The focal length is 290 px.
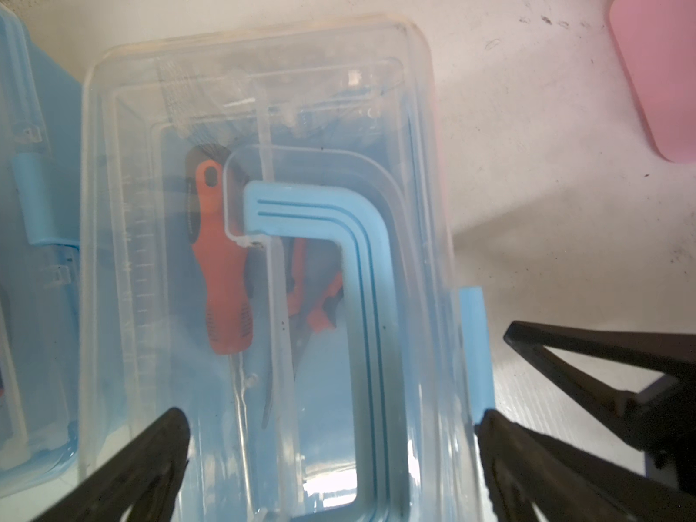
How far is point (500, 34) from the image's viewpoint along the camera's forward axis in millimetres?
254

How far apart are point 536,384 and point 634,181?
172 millimetres

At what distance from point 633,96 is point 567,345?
224 millimetres

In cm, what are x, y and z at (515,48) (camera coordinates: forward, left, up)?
(25.3, -14.1, 16.8)

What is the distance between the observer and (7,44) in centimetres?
15.7

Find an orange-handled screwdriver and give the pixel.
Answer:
[221, 271]

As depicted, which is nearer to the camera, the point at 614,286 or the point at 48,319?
the point at 48,319

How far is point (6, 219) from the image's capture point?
141 mm

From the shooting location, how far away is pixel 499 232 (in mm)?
237

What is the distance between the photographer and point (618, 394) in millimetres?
135

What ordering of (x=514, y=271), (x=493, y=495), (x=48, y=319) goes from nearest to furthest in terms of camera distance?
(x=493, y=495)
(x=48, y=319)
(x=514, y=271)

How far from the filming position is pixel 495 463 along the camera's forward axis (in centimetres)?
8.8

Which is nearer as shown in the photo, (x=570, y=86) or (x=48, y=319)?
(x=48, y=319)

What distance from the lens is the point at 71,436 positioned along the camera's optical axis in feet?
0.481

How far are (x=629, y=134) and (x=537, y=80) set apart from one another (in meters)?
0.083

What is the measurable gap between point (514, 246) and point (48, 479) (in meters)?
0.319

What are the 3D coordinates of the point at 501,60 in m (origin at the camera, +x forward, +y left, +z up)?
(0.252, -0.129, 0.158)

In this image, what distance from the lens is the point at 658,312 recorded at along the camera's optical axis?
0.233m
